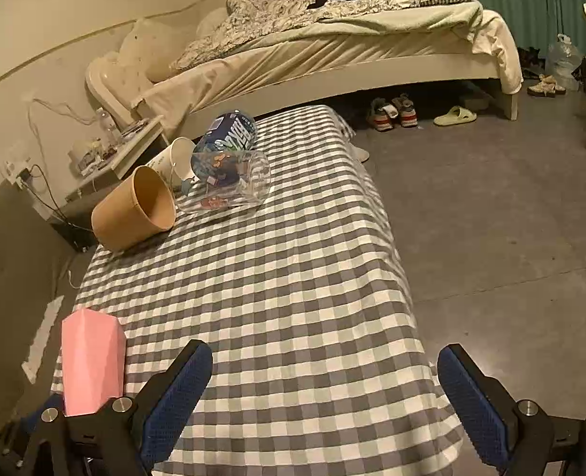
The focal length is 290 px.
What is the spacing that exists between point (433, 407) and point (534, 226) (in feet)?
2.990

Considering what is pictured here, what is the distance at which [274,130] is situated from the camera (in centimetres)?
44.9

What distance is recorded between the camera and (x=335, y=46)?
109.2 centimetres

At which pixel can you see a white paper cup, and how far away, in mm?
(173,163), 371 mm

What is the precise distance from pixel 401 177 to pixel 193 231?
93.8 cm

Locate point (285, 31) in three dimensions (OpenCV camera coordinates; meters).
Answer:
(-0.062, -0.960, 1.125)

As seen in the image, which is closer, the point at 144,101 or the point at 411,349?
the point at 411,349

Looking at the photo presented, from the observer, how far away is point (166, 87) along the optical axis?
1290 millimetres

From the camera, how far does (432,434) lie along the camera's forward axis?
4.64 inches

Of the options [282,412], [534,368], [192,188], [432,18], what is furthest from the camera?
[432,18]

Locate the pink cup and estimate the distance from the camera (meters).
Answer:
(89,362), 0.178 meters

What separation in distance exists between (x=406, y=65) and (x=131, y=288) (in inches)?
52.59

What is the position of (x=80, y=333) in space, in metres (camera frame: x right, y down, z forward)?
(-0.180, 0.073, 0.189)

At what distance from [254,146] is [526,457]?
451 mm

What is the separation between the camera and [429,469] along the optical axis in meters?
0.104

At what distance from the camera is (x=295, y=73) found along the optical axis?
1201 mm

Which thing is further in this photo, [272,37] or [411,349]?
[272,37]

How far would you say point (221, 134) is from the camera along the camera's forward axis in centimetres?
34.6

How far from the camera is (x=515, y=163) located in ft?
3.067
